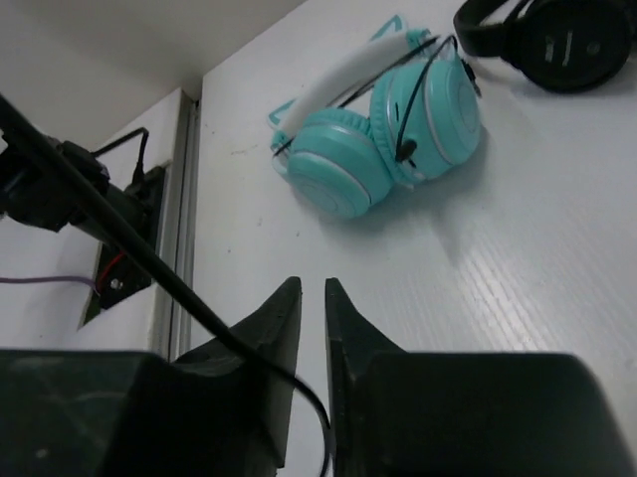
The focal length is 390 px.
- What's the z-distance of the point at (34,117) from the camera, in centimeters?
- approximately 64.4 cm
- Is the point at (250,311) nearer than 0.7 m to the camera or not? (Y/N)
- Y
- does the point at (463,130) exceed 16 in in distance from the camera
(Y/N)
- N
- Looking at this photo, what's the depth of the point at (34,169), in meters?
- approximately 0.354 m
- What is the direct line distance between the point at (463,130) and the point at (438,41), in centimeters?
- approximately 10.0 cm
